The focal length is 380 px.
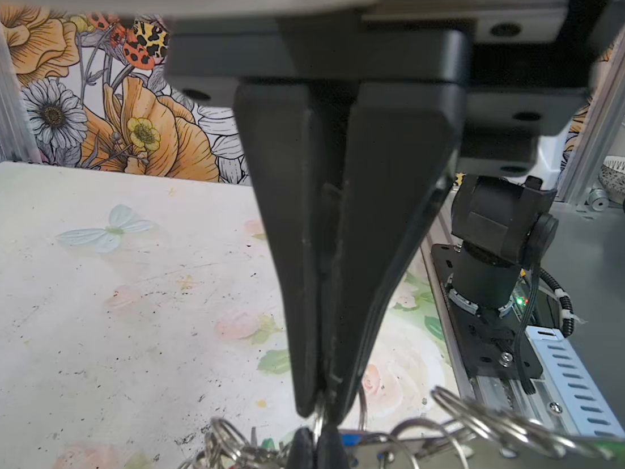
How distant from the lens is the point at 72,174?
0.645m

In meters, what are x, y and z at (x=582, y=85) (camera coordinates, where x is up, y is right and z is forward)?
(0.030, 0.057, 0.080)

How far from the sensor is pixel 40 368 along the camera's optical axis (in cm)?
33.3

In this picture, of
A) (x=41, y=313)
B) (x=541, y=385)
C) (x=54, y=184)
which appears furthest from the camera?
(x=54, y=184)

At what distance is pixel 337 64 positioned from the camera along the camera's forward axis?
0.076 metres

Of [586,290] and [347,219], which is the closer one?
[347,219]

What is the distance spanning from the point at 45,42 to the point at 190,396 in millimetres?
642

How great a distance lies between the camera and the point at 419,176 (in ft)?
0.245

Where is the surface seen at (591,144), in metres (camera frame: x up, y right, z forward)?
(0.138, 0.460, 0.623)

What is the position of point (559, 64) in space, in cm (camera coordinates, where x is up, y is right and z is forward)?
(3.4, 5.3, 8.1)

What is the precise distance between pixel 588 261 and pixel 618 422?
257 mm

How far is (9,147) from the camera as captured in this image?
716 mm

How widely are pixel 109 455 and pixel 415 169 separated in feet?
1.009

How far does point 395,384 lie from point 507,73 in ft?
0.993

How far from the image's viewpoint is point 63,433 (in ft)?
0.946

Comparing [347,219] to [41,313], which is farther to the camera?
[41,313]

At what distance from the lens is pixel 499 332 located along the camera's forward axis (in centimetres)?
38.5

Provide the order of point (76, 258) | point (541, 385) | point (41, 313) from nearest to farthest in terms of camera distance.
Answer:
point (541, 385), point (41, 313), point (76, 258)

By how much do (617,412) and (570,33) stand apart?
379 millimetres

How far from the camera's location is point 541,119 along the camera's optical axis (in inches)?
3.75

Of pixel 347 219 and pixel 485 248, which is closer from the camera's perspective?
pixel 347 219

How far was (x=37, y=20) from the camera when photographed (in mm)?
632

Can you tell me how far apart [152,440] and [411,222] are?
290 millimetres
